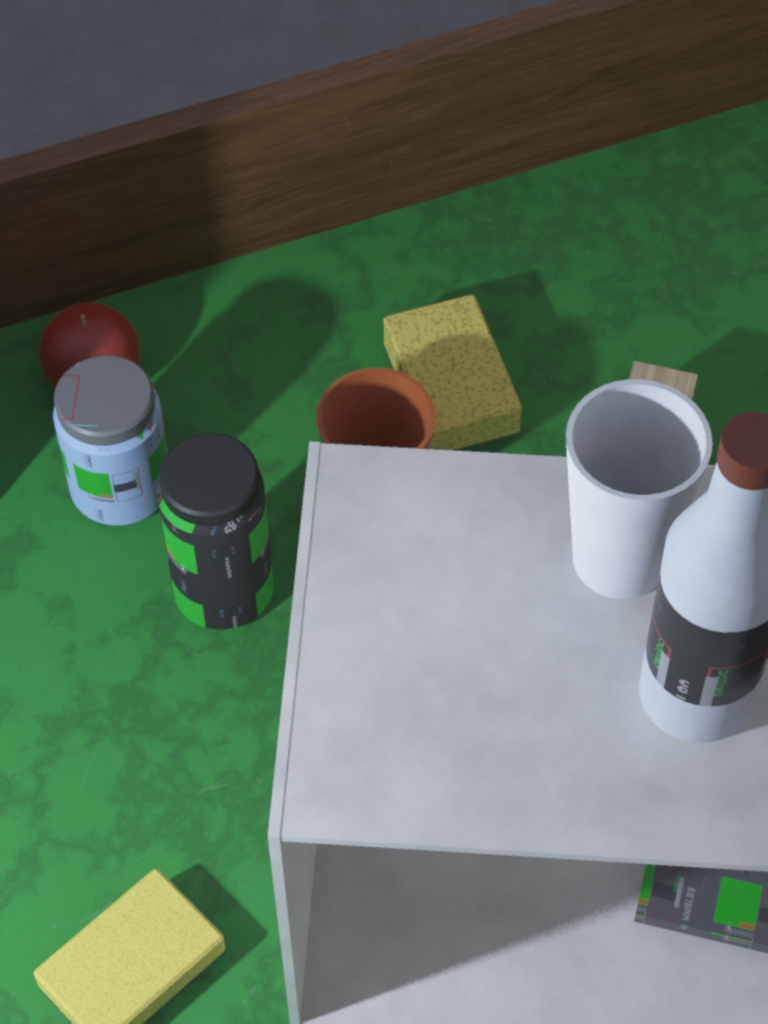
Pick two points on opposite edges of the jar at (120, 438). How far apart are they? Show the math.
Physical size ~ 6.8 cm
Endpoints: (60, 448), (163, 431)
Size in the image = sqrt((163 - 60)**2 + (448 - 431)**2) = 104 px
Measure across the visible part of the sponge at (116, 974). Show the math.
Physical size ~ 10.0 cm
Endpoints: (66, 1017), (195, 907)
Size in the image = sqrt((195 - 66)**2 + (1017 - 907)**2) = 170 px
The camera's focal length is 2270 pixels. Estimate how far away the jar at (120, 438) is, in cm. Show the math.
Depth = focal length * physical size / size in the image = 2270 * 6.8 / 104 = 148.4 cm
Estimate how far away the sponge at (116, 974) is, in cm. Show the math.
Depth = focal length * physical size / size in the image = 2270 * 10.0 / 170 = 133.5 cm
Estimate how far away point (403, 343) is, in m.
1.591
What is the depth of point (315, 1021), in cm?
136.2
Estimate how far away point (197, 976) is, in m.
1.378
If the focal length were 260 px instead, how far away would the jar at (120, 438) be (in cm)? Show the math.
Depth = focal length * physical size / size in the image = 260 * 6.8 / 104 = 17.0 cm
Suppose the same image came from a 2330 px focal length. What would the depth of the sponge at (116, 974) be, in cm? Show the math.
Depth = focal length * physical size / size in the image = 2330 * 10.0 / 170 = 137.1 cm
